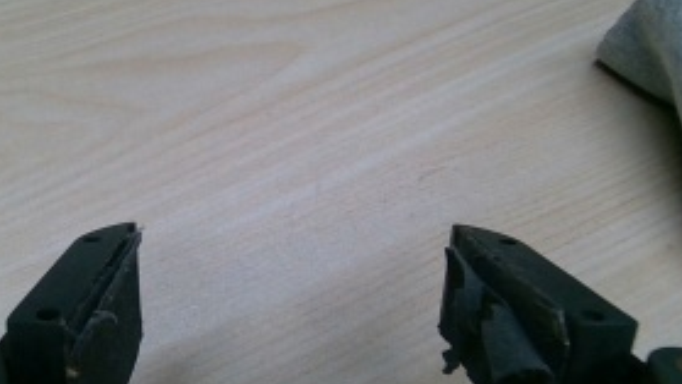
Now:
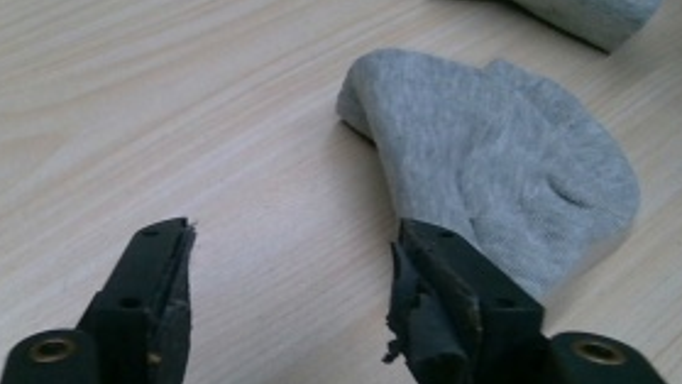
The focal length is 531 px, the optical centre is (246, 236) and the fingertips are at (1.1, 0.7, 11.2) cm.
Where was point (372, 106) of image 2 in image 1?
[677, 35]
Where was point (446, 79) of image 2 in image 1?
out of view
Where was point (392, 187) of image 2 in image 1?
out of view
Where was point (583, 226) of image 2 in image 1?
out of view
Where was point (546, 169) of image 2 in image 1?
out of view
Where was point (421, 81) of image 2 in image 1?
out of view
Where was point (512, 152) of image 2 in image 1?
out of view
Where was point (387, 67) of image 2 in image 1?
out of view
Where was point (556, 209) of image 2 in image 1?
out of view
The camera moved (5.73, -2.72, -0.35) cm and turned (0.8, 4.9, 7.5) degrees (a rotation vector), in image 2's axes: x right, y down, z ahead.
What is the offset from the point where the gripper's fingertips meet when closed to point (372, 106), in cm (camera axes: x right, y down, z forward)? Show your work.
In image 1: (677, 35)
Lens distortion: small
With the camera's turn undone = (677, 35) rotated by (-0.8, -4.9, -7.5) degrees = (578, 7)
Disparity in x = 578 − 372 = 206 px
Pixels from centre = 578 − 246 = 332 px
Depth = (focal length × move right − pixels from centre × move ahead) / disparity = (531 × 5.73 − 332 × (-0.35)) / 206 = (3042.63 − (-116.2)) / 206 = 3158.83 / 206 = 15.3 cm
Right of the camera = (x − centre x) × depth / focal length = (372 − 246) × 15.3 / 531 = 3.6 cm
Down from the camera = (y − centre y) × depth / focal length = (106 − 236) × 15.3 / 531 = -3.7 cm
Offset = (right, down, depth) − fingertips = (3.6, -3.7, 15.3) − (1.1, 0.7, 11.2) = (2.5, -4.4, 4.1) cm
Between the fingers? no
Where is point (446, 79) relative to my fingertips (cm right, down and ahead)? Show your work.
In image 1: out of view, so can't triangulate
Estimated depth ≈ 15.6 cm
Right of the camera = (x − centre x) × depth / focal length = (446 − 246) × 15.6 / 531 = 5.9 cm
Down from the camera = (y − centre y) × depth / focal length = (79 − 236) × 15.6 / 531 = -4.6 cm
Offset = (right, down, depth) − fingertips = (5.9, -4.6, 15.6) − (1.1, 0.7, 11.2) = (4.8, -5.3, 4.4) cm
Between the fingers? no
